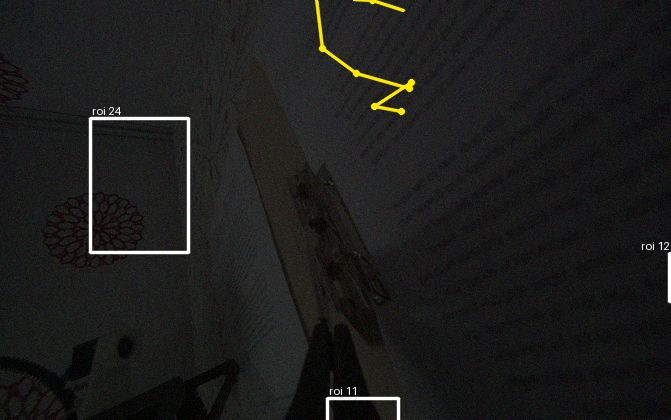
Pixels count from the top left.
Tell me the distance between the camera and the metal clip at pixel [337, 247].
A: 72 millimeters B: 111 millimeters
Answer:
B
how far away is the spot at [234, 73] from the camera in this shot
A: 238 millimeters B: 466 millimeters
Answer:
A
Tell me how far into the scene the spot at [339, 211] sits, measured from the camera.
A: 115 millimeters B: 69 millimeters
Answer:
A
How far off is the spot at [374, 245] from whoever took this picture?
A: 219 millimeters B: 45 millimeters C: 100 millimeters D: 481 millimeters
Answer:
C
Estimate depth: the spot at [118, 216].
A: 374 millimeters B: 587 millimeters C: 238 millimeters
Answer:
B
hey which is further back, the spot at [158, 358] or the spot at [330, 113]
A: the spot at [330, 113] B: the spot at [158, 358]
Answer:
B
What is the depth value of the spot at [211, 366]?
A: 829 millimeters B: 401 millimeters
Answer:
B
